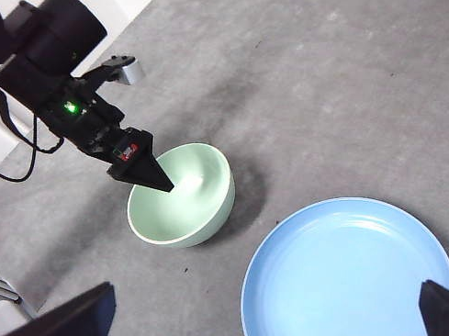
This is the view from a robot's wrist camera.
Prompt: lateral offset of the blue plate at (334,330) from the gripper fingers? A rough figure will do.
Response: 6 cm to the right, roughly.

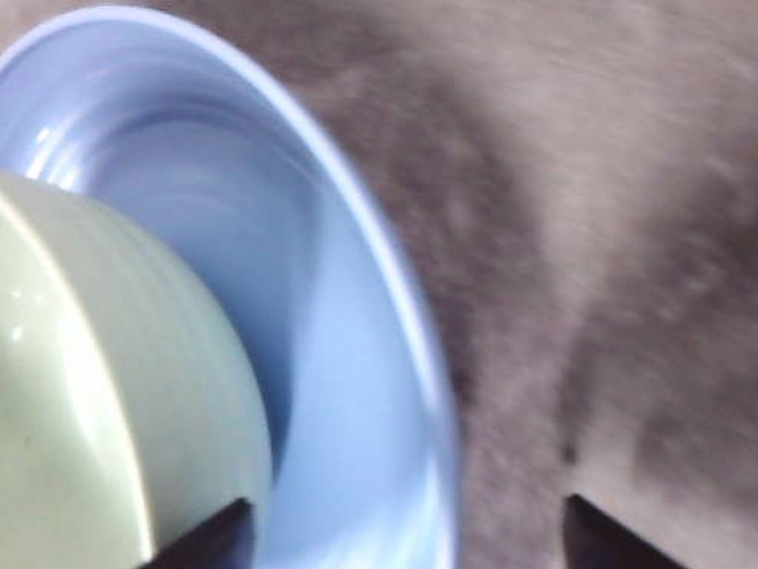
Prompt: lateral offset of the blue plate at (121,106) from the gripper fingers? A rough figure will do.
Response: 7 cm to the left, roughly.

